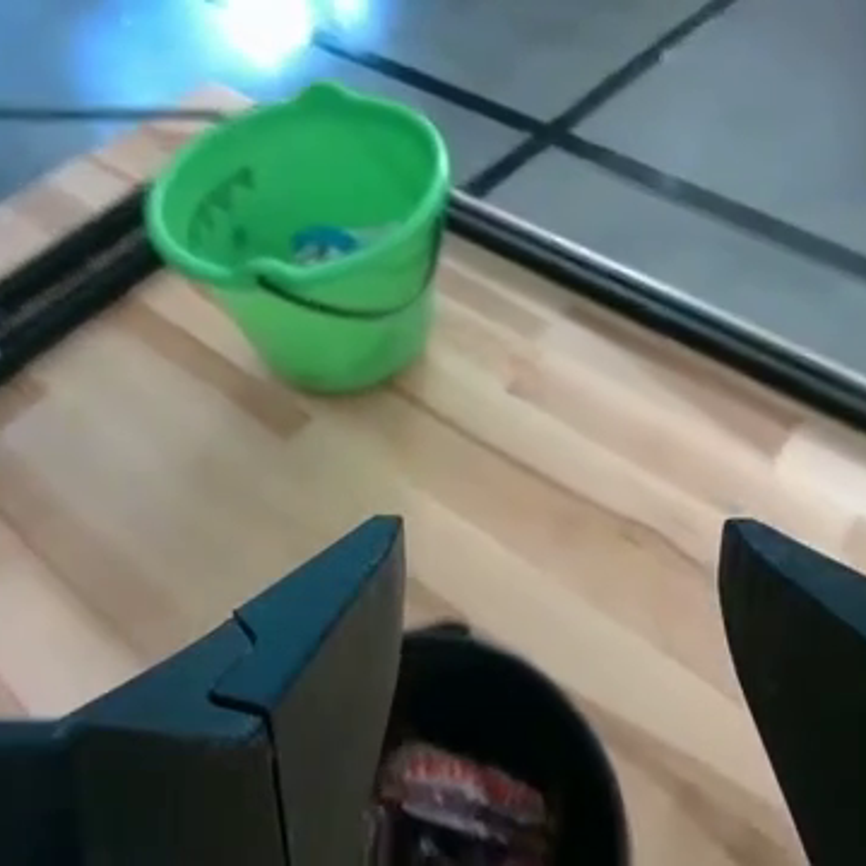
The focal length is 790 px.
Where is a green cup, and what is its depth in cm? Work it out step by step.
Location: (323, 159)
Endpoints: (226, 121), (429, 323)
Size in the image = √((429 - 226)² + (323 - 121)²) = 286 px
Physical size ≈ 17.3 cm
Depth = focal length × physical size / size in the image = 790 × 17.3 / 286 = 47.8 cm
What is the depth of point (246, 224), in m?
0.500
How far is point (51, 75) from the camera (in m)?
2.427
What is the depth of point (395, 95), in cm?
224.9
